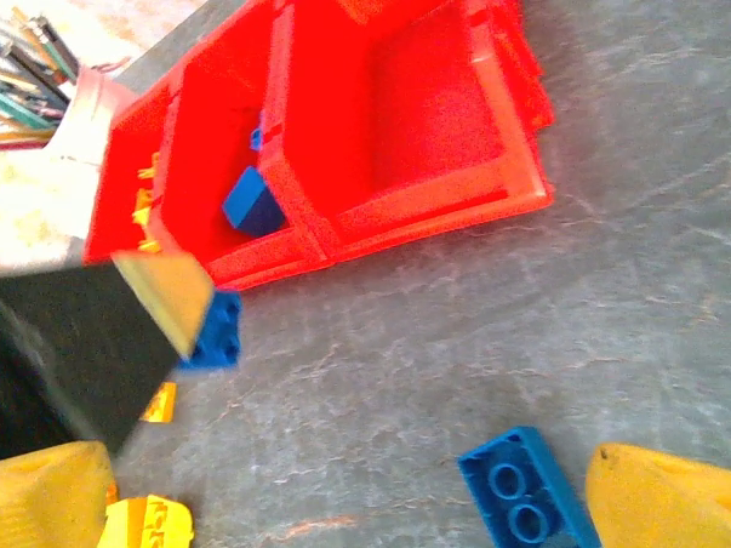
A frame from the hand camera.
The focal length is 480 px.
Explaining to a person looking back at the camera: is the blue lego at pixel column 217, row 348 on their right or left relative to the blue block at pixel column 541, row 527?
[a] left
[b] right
b

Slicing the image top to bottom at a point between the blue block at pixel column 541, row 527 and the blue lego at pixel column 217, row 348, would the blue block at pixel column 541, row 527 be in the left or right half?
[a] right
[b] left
a

